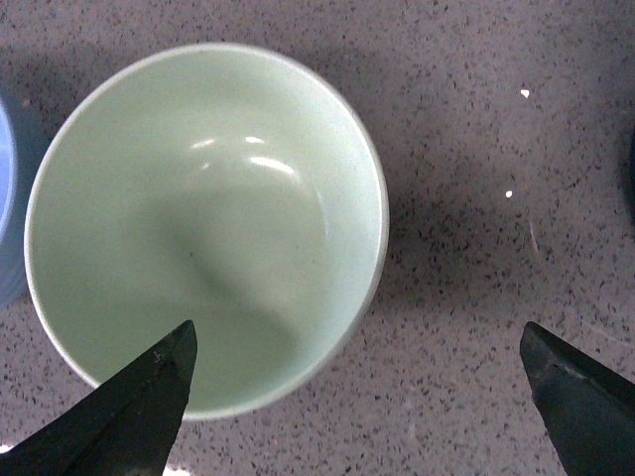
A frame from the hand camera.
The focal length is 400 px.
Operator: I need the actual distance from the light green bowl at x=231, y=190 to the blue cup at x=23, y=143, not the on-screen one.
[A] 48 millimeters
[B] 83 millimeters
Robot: [B]
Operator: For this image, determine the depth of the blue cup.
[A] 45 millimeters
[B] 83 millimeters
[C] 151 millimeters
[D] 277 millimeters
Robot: [C]
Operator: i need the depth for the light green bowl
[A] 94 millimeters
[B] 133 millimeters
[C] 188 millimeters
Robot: [C]
